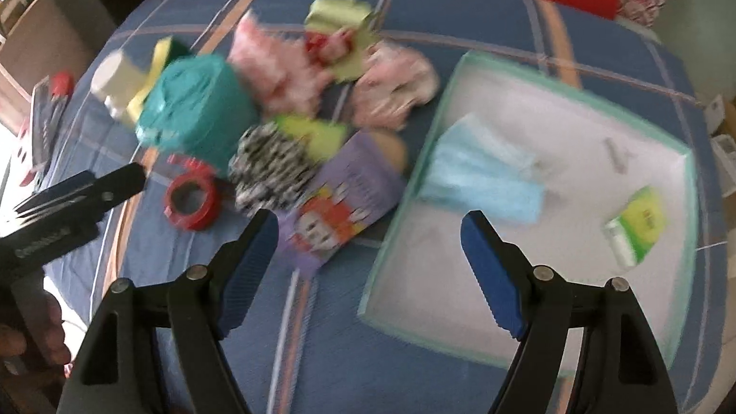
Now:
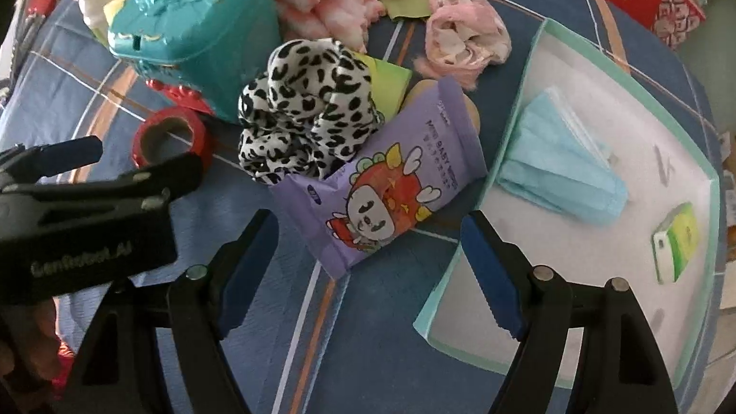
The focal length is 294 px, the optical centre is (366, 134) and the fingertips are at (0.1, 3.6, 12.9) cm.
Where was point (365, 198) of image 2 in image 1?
[309, 220]
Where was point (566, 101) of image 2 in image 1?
[485, 123]
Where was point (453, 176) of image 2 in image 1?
[377, 200]
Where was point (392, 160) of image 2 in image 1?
[324, 195]
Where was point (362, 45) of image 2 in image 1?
[310, 113]
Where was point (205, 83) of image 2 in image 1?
[207, 157]
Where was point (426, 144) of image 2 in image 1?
[350, 180]
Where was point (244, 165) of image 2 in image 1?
[241, 207]
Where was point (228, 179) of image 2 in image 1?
[233, 218]
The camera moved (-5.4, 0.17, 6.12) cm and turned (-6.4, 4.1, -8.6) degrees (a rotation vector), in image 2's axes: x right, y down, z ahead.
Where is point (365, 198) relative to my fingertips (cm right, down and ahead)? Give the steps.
Match in image 1: (309, 220)
Lens distortion: small
Without the rotation = (309, 220) rotated by (6.4, -4.1, 8.6) degrees = (279, 176)
Parallax in x = 279 − 365 = -86 px
Pixels from centre = 279 − 366 = -87 px
Depth = (focal length × move right − pixels from centre × move ahead) ÷ parallax = (294 × (-5.4) − (-87) × 6.12) ÷ (-86) = (-1587.6 − (-532.44)) ÷ (-86) = -1055.16 ÷ (-86) = 12.3 cm
Right of the camera = (x − centre x) × depth ÷ focal length = (365 − 366) × 12.3 ÷ 294 = 0.0 cm
Down from the camera = (y − centre y) × depth ÷ focal length = (198 − 134) × 12.3 ÷ 294 = 2.7 cm
Offset = (right, down, depth) − fingertips = (0.0, 2.7, 12.3) − (0.1, 3.6, 12.9) = (-0.1, -0.9, -0.6) cm
Between the fingers? maybe
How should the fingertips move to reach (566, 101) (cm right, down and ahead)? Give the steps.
Match in image 1: (485, 123)
Lens distortion: too large to triangulate
Depth ≈ 16.0 cm
Right of the camera ≈ 13.1 cm
Down from the camera ≈ -2.2 cm
Offset = (right, down, depth) − fingertips = (13.1, -2.2, 16.0) − (0.1, 3.6, 12.9) = (13.0, -5.8, 3.1) cm
Between the fingers? no
